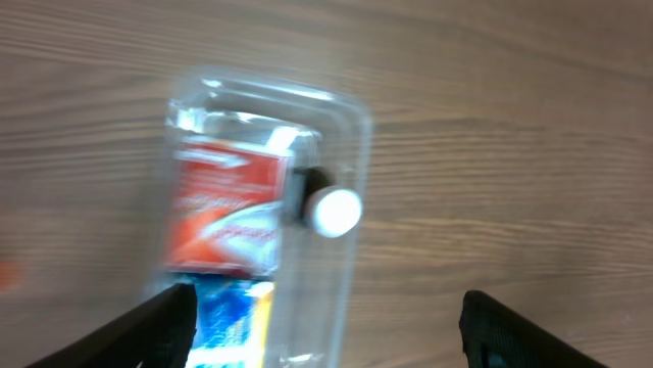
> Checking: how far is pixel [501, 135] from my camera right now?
394 mm
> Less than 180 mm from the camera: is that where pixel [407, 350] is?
no
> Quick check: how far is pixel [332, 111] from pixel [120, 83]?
187 mm
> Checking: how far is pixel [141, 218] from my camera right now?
290 mm
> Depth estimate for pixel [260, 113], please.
311 mm
